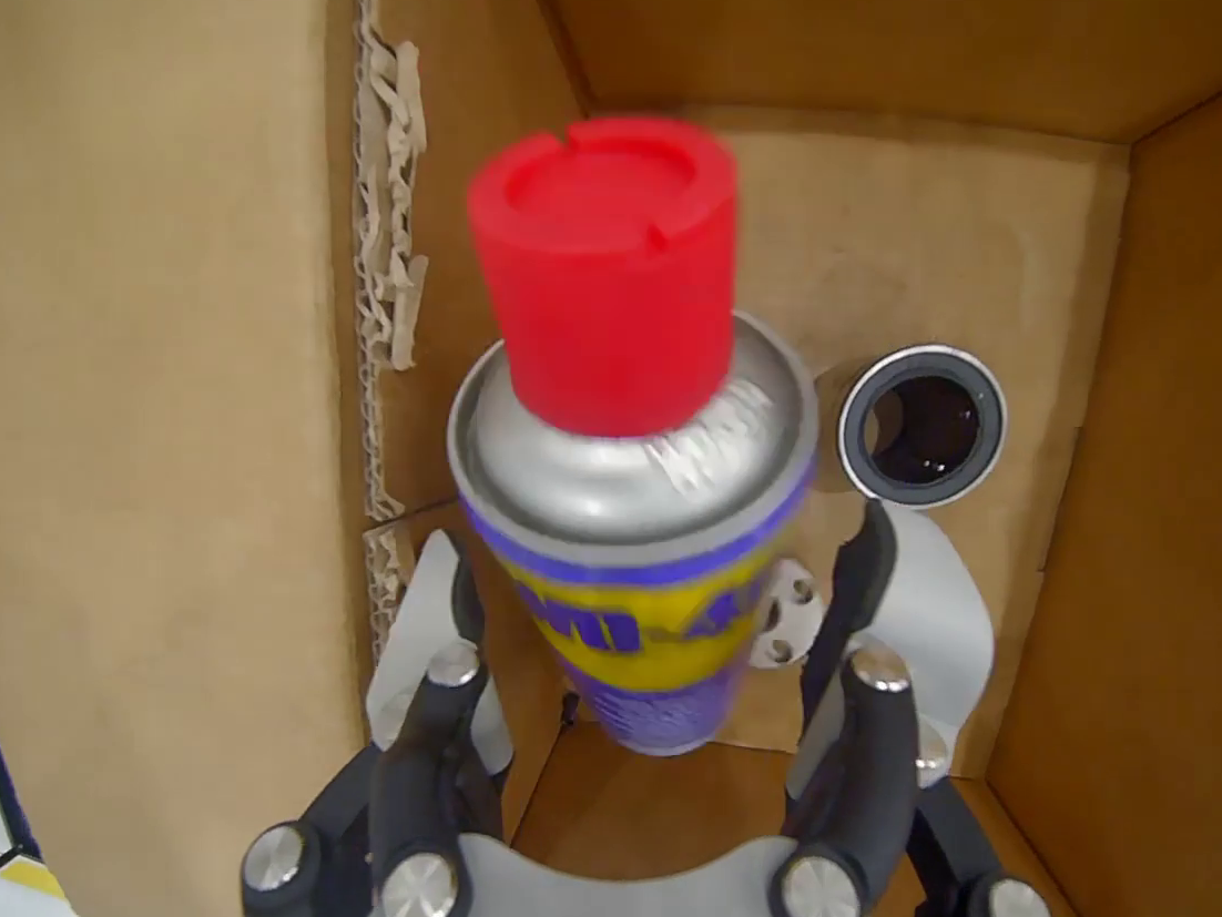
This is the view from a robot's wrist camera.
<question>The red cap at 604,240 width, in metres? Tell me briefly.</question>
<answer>The red cap at 604,240 is approximately 0.029 metres in width.</answer>
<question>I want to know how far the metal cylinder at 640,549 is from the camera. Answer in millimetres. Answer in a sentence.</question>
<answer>In camera coordinates, the metal cylinder at 640,549 has a depth of 75 millimetres.</answer>
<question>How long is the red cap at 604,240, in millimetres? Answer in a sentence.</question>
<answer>The maximum extent of the red cap at 604,240 is roughly 40 millimetres.</answer>
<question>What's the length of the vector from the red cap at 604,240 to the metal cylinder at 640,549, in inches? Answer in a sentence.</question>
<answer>The distance of the red cap at 604,240 from the metal cylinder at 640,549 is about 1.5 inches.</answer>
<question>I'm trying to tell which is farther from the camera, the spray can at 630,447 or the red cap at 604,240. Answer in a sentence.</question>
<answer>Between the spray can at 630,447 and the red cap at 604,240, the object deeper in the scene is the spray can.</answer>
